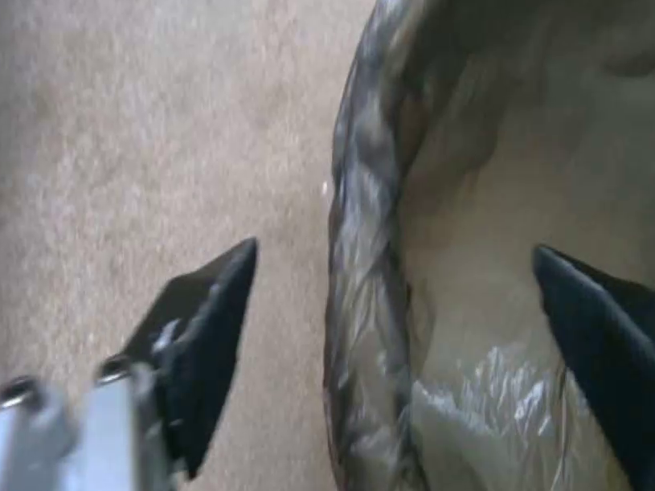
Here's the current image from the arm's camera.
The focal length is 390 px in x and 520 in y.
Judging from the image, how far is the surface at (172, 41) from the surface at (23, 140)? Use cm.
My estimate is 15.0 cm.

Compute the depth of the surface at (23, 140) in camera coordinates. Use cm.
I'd say 37.2 cm.

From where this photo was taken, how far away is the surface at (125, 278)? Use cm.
I'd estimate 33.5 cm.

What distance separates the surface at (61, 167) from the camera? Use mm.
364 mm from the camera.

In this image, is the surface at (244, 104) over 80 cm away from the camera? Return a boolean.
false

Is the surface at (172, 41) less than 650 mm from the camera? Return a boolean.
true

